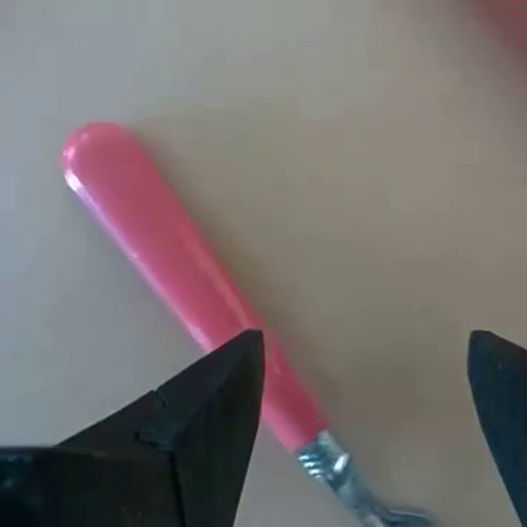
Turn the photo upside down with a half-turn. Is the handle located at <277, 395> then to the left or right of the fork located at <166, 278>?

left

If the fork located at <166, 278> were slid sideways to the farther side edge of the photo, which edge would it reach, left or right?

right

